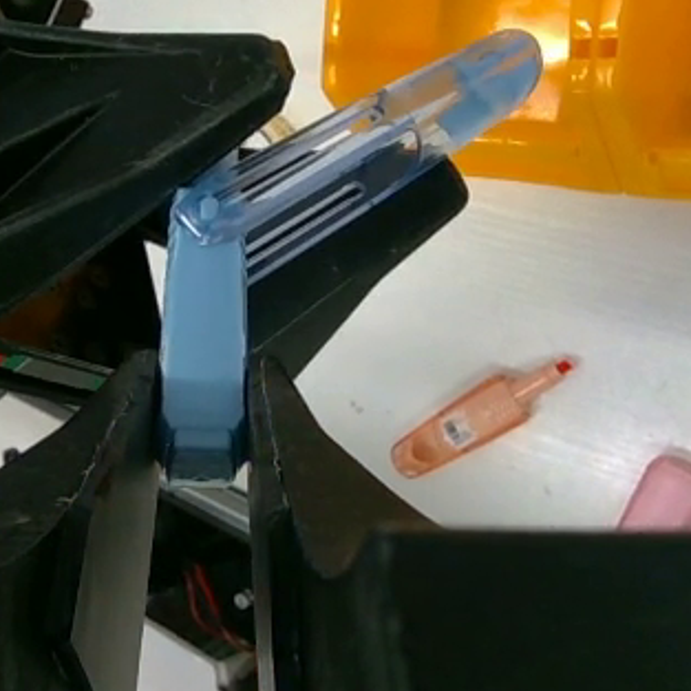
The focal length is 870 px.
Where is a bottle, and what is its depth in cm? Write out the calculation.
Location: (495, 407)
Endpoints: (469, 390), (496, 436)
Size in pixels = sqrt((496 - 469)^2 + (436 - 390)^2) = 53 px
Actual size: about 2.5 cm
Distance from the camera = focal length * actual size / size in pixels = 870 * 2.5 / 53 = 41.0 cm
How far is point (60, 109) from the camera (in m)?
0.169
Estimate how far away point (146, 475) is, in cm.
11.8
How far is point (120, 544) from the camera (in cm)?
9.3
